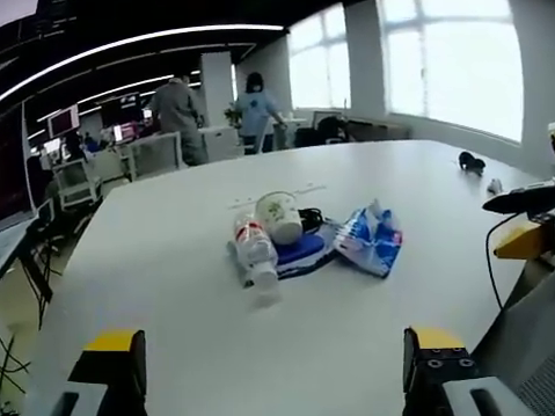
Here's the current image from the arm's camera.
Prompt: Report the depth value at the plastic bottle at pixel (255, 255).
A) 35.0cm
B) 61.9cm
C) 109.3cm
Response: A

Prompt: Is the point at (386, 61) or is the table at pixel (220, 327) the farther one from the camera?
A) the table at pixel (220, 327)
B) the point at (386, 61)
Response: B

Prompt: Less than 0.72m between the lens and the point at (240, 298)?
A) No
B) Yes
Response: B

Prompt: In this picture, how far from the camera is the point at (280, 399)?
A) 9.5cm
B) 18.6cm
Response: B

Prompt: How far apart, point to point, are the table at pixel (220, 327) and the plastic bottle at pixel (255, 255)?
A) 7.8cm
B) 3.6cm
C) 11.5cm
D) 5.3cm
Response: C

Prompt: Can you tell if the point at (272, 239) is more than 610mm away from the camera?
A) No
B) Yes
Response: A

